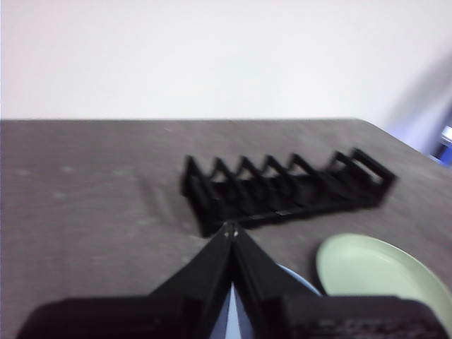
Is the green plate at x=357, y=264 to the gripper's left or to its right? right
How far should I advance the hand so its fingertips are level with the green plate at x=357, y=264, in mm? ~305 mm
